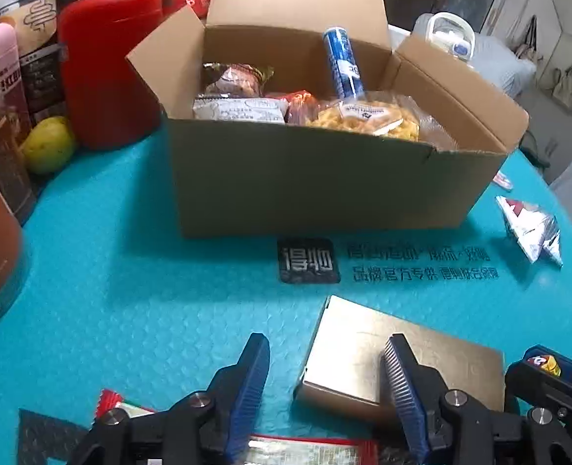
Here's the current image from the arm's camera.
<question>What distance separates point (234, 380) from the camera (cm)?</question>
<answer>8.7 cm</answer>
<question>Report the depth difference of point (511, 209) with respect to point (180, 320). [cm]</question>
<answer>6.1 cm</answer>
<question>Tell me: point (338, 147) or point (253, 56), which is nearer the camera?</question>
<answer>point (338, 147)</answer>
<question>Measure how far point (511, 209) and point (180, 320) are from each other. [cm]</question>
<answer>27.1 cm</answer>
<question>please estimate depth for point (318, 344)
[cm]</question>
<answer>11.5 cm</answer>
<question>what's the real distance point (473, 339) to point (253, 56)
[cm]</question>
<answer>35.2 cm</answer>
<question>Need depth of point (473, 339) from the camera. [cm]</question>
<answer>16.2 cm</answer>
